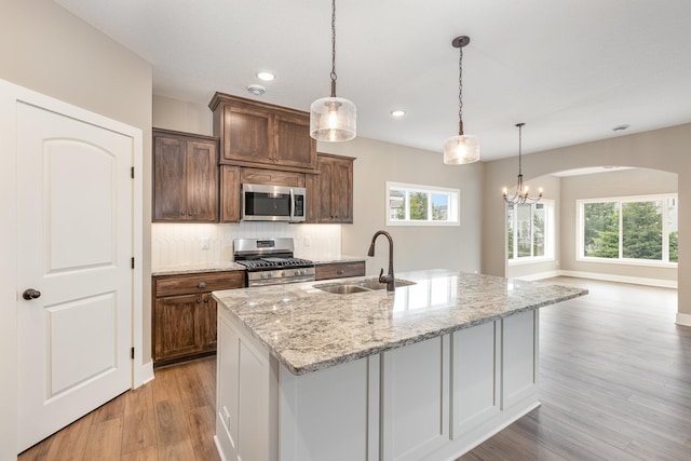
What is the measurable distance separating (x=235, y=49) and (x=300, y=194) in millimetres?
1797

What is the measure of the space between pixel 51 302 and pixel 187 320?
1.18m

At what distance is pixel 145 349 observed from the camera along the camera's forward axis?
2.85m

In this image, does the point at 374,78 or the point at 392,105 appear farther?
the point at 392,105

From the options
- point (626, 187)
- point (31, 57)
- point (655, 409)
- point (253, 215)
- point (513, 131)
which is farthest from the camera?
point (626, 187)

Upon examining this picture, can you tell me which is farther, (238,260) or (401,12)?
(238,260)

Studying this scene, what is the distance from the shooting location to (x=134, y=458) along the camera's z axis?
1913 millimetres

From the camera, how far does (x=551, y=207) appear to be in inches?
351

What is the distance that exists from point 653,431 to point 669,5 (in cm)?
279

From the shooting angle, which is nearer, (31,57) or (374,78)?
(31,57)

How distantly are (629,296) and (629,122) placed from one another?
373 centimetres

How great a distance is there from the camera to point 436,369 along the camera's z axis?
179 cm

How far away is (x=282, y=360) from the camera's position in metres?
1.07

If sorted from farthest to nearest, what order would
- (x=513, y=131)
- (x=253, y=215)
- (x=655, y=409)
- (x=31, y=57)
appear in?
(x=513, y=131) → (x=253, y=215) → (x=655, y=409) → (x=31, y=57)

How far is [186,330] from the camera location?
3.17 meters

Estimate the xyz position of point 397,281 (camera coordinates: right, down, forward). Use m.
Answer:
(0.40, 0.39, 2.54)

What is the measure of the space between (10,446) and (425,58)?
3.82 metres

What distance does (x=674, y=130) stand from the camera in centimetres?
463

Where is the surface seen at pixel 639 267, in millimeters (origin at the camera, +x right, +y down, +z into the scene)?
(6939, 866, 7785)

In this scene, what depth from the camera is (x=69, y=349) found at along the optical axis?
2260 mm

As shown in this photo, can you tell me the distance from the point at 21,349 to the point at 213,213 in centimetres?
191

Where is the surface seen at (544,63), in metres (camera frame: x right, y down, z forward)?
(1.76, -1.47, 2.91)

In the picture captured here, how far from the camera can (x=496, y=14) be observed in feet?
7.32
